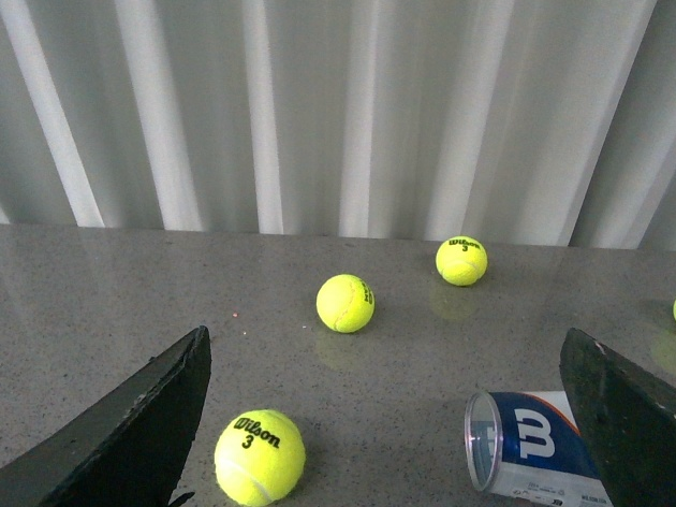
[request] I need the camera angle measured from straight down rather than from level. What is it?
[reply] 59 degrees
